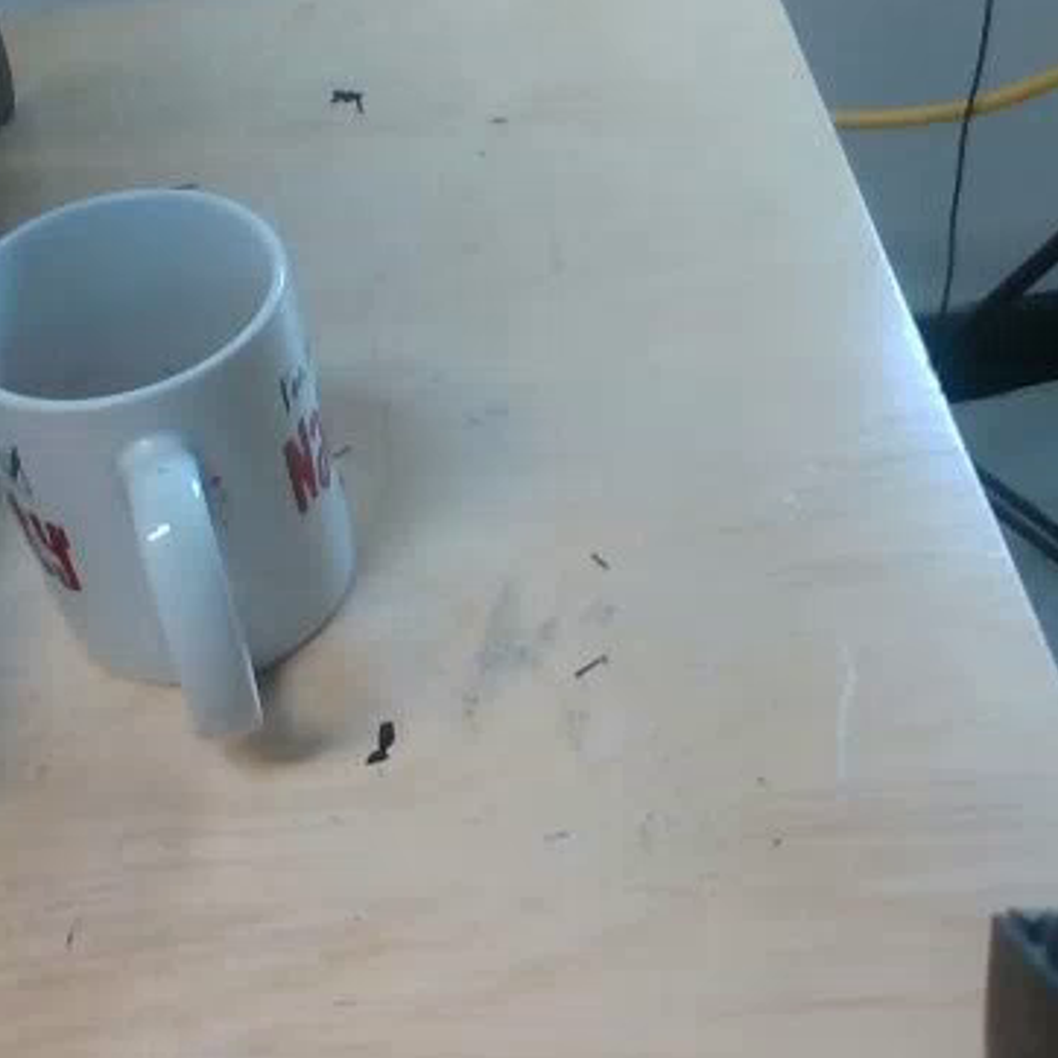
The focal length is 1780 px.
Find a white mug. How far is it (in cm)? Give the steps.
Position in the image: (127, 352)
Edges: (75, 205), (260, 667)
Size in pixels = √((260 - 75)² + (667 - 205)²) = 498 px
Physical size ≈ 12.3 cm
Depth = focal length × physical size / size in pixels = 1780 × 12.3 / 498 = 44.0 cm
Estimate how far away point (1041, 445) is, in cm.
154.0
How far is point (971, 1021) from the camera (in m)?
0.370
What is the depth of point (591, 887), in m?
0.404
